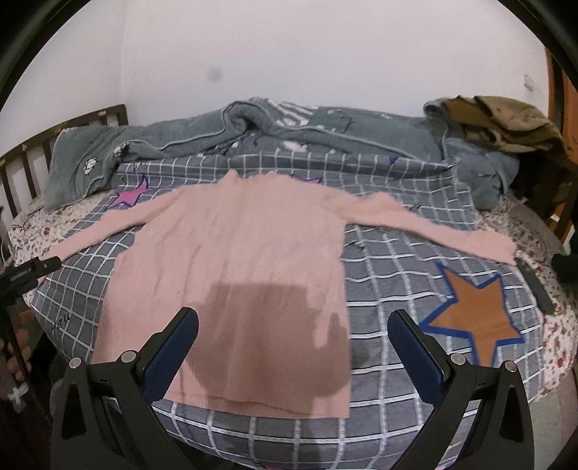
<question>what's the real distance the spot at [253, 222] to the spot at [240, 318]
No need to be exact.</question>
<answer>7in</answer>
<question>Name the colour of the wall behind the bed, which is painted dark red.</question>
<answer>It's white, not dark red.</answer>
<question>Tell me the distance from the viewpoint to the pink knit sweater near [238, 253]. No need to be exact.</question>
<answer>11in</answer>
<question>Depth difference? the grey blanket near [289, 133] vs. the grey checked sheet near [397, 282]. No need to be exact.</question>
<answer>12in</answer>
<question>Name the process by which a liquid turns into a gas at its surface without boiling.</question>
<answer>Evaporation.</answer>
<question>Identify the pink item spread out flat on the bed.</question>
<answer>A long-sleeved top.</answer>
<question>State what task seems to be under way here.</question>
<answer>Folding a pink top on a bed.</answer>
